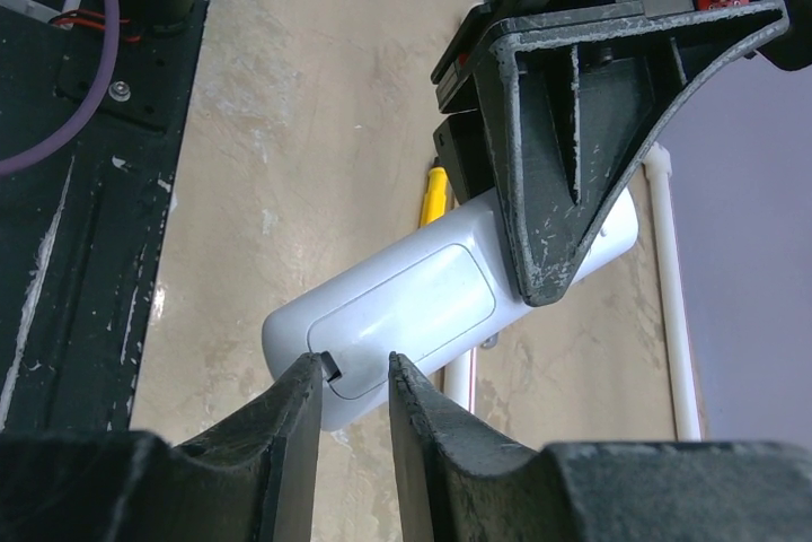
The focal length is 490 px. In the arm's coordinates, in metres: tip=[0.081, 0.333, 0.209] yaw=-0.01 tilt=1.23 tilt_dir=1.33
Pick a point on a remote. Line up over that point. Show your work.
Remote: pixel (405, 306)
Spot straight below the gripper: (355, 364)
Error right in the picture ≈ 0.012 m
Error up in the picture ≈ 0.018 m
Picture right, in the arm's axes = (cos(yaw), sin(yaw)) = (cos(-0.01), sin(-0.01)) = (1.000, -0.010)
Picture up, in the arm's axes = (-sin(yaw), cos(yaw)) = (0.010, 1.000)
Move = error right × picture right + error up × picture up = 0.012 × (1.000, -0.010) + 0.018 × (0.010, 1.000) = (0.012, 0.018) m
New position = tip + move = (0.081, 0.333) + (0.012, 0.018) = (0.093, 0.351) m
Distance to move = √(0.012² + 0.018²) = 0.022 m
Lined up before moving (within 0.02 m)? 0.022 ≥ 0.02, so no
